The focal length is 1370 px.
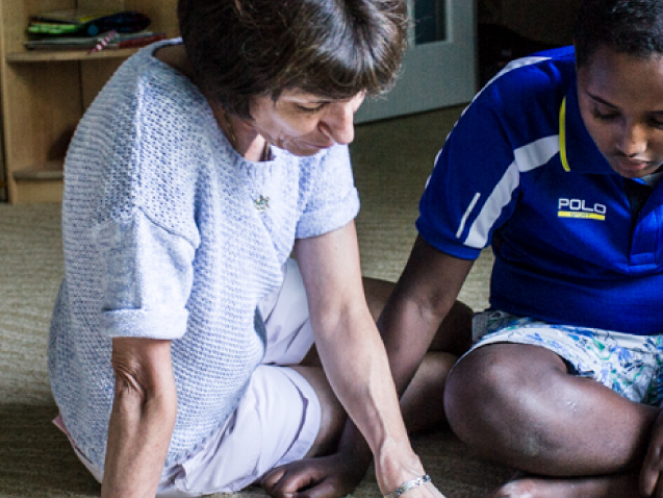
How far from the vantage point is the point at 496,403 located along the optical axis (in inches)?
51.3

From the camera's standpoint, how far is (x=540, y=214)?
1.36 metres

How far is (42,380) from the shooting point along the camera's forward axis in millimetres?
1841

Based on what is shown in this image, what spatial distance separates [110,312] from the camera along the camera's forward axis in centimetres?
100

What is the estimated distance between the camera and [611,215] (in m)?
1.33

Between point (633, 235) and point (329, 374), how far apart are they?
1.18ft

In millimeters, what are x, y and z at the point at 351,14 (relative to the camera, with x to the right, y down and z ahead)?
(13, -156, 912)

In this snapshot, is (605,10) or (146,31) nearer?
(605,10)

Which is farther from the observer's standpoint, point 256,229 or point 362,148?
point 362,148

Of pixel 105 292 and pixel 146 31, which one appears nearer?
pixel 105 292

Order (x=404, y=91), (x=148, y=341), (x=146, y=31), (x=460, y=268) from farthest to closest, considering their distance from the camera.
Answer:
(x=404, y=91) > (x=146, y=31) > (x=460, y=268) > (x=148, y=341)

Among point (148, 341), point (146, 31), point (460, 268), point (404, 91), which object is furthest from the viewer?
point (404, 91)

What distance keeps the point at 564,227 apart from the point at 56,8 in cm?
217

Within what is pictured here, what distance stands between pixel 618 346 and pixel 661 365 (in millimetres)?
49

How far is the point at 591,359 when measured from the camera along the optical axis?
137 cm

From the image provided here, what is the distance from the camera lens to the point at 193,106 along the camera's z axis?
106 centimetres

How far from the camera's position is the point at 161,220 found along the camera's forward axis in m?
1.03

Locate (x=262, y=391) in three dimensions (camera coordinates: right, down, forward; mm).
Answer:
(-69, 142, 1365)

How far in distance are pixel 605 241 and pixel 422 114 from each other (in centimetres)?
292

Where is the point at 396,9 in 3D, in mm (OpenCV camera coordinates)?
(44, -163, 939)

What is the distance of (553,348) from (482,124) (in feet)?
0.76

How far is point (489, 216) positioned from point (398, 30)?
0.44 meters

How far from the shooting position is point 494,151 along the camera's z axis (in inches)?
52.1
